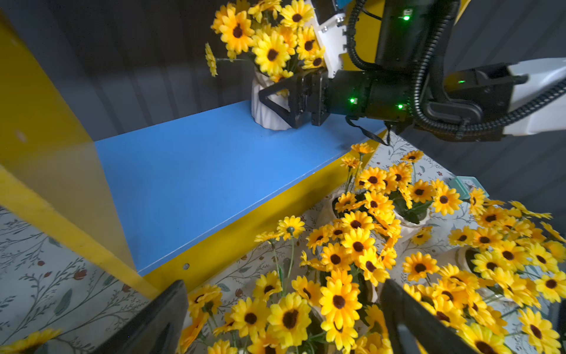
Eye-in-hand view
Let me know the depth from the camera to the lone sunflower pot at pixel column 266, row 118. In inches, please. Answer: Depth: 13.4 inches.
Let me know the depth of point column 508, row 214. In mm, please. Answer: Estimated at 319 millimeters.
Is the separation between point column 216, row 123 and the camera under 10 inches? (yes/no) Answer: no
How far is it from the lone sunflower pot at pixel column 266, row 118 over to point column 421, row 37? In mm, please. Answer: Roughly 222 millimeters in a straight line.
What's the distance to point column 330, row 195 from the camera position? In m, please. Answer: I'd say 0.466 meters.
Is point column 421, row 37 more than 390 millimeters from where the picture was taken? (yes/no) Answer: no
